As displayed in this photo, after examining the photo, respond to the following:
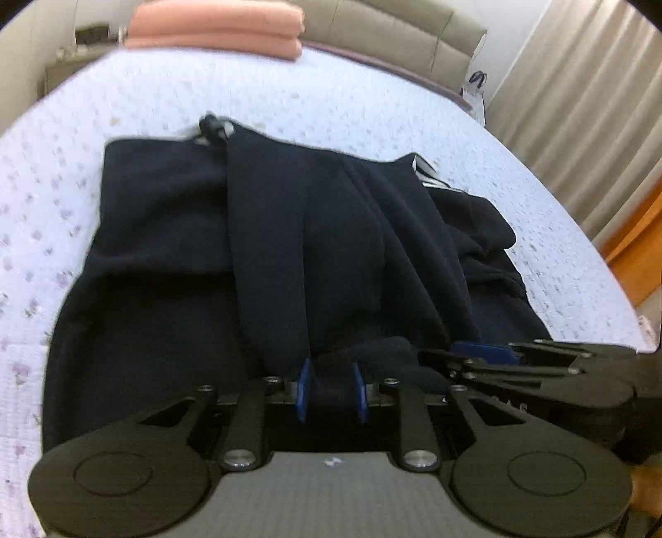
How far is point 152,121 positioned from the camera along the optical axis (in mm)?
315

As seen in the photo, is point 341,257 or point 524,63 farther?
point 524,63

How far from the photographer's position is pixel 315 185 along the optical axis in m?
0.25

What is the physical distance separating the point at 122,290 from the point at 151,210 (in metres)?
0.06

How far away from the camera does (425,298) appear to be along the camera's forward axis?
21.4 cm

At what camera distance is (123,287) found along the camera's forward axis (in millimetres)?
162

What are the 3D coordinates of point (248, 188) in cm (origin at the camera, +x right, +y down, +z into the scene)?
(-6.4, -7.7, 21.9)

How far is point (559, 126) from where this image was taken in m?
1.34

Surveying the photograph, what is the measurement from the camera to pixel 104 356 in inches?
5.43

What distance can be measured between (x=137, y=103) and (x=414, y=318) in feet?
1.60

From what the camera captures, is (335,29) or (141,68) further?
(335,29)

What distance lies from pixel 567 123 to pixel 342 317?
207.4cm

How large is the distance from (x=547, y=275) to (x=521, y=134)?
1858mm

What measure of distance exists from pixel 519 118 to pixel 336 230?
223.0 centimetres

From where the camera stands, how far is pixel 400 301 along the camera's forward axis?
0.21m

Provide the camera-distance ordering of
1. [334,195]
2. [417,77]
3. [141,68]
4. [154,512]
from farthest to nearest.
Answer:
[417,77], [141,68], [334,195], [154,512]

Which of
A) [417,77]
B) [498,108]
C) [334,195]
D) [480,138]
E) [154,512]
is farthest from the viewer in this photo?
[498,108]

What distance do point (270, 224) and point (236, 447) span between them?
16.5cm

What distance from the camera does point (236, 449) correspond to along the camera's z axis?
6.3 centimetres

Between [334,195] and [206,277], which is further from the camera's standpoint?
[334,195]

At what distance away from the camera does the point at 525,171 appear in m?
1.00

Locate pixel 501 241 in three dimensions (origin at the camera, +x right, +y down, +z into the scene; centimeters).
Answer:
(21.7, -6.3, 35.6)

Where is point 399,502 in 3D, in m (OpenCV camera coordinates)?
(0.013, 0.041, 0.048)
